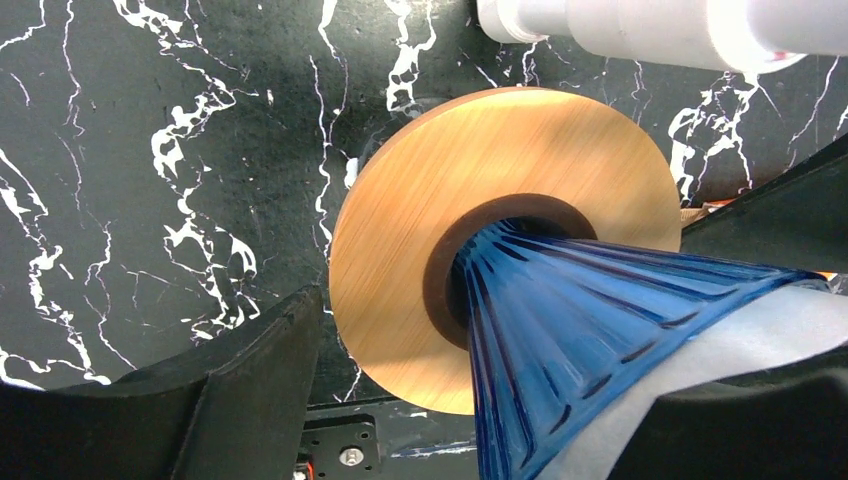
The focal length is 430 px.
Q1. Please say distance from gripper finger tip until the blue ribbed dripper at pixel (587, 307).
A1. 0.071 metres

